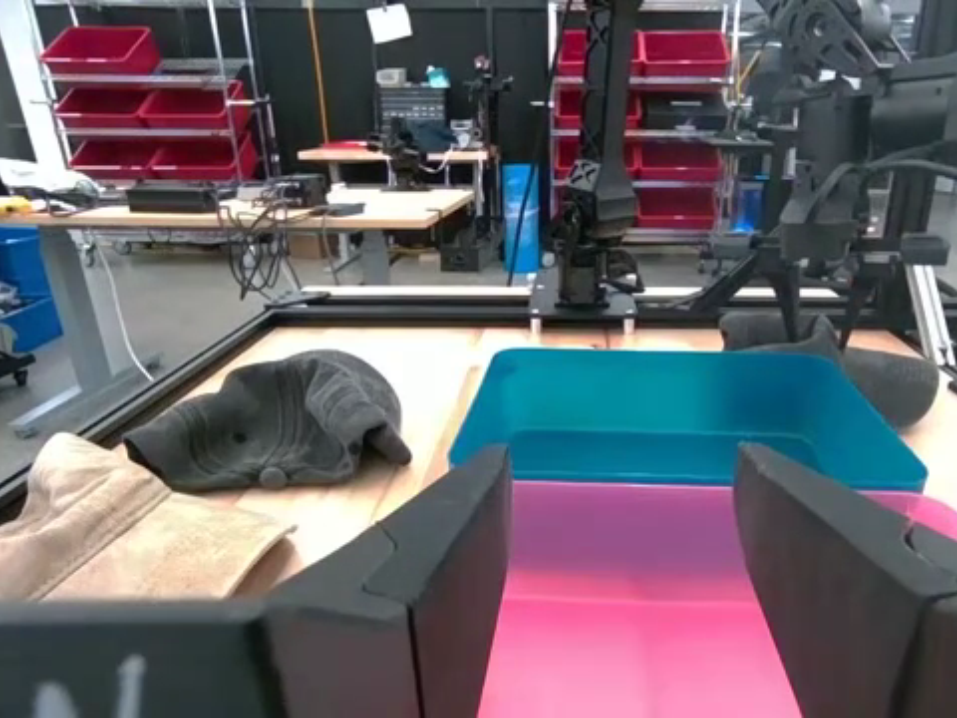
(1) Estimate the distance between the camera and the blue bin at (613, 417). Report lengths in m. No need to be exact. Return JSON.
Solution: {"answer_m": 0.52}
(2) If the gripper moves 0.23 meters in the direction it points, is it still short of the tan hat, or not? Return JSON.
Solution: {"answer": false}
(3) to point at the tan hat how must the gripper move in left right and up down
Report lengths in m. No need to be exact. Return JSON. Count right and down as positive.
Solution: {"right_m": -0.24, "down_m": 0.14}
